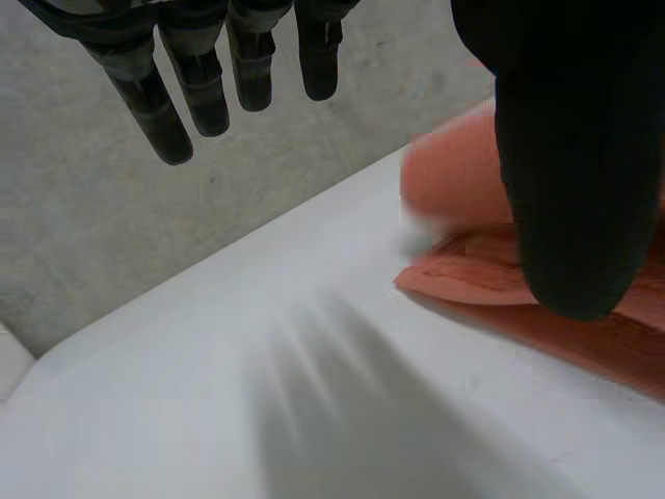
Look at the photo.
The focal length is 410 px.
Operator: Estimate the distance between the camera and the spot at (3, 149). I need it in inches. Round it.
Robot: 21 inches
Operator: Farther one, the spot at (345, 90) or the spot at (304, 460)?
Robot: The spot at (345, 90)
Operator: What's the distance to the spot at (164, 306) from the camera position? I need it in inches. Round it.
Robot: 21 inches
Operator: Check: the spot at (517, 444) nearer than 13 inches to camera?
Robot: Yes
Operator: Depth reading at the spot at (533, 475)? I need it in inches. Round it.
Robot: 6 inches
Operator: The spot at (430, 131) — depth? I need it in inches. Round it.
Robot: 29 inches
